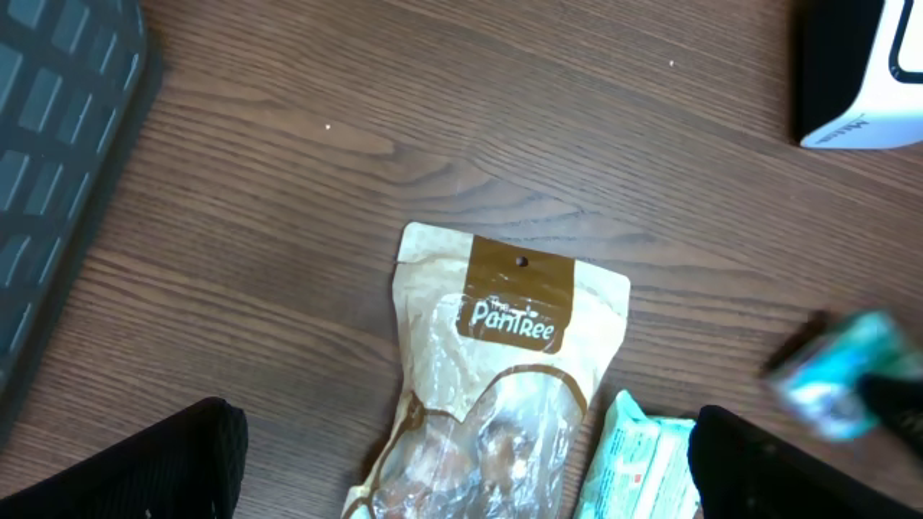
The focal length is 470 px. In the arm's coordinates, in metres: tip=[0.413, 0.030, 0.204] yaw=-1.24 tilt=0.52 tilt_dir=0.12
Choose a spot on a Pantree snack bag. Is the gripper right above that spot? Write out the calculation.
Pantree snack bag: pixel (514, 312)
Where the gripper would land: (425, 333)
Offset right in the picture ≈ 0.054 m
Offset up in the picture ≈ 0.012 m
Picture right, in the arm's axes = (cos(yaw), sin(yaw)) = (cos(-1.24), sin(-1.24)) = (0.325, -0.946)
Picture up, in the arm's axes = (-sin(yaw), cos(yaw)) = (0.946, 0.325)
Move = offset right × picture right + offset up × picture up = 0.054 × (0.325, -0.946) + 0.012 × (0.946, 0.325) = (0.029, -0.047) m
Target = tip + move = (0.413, 0.030) + (0.029, -0.047) = (0.442, -0.017) m
Length of the move = √(0.029² + (-0.047)²) = 0.055 m
Lined up (within 0.02 m)? 0.055 ≥ 0.02, so no
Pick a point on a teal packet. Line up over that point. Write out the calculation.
Teal packet: pixel (863, 348)
Where the gripper would land: (425, 333)
Offset right in the picture ≈ 0.283 m
Offset up in the picture ≈ -0.011 m
Picture right, in the arm's axes = (cos(yaw), sin(yaw)) = (cos(-1.24), sin(-1.24)) = (0.325, -0.946)
Picture up, in the arm's axes = (-sin(yaw), cos(yaw)) = (0.946, 0.325)
Move = offset right × picture right + offset up × picture up = 0.283 × (0.325, -0.946) + (-0.011) × (0.946, 0.325) = (0.082, -0.271) m
Target = tip + move = (0.413, 0.030) + (0.082, -0.271) = (0.495, -0.241) m
Length of the move = √(0.082² + (-0.271)²) = 0.283 m
Lined up already (within 0.02 m)? 0.283 ≥ 0.02, so no
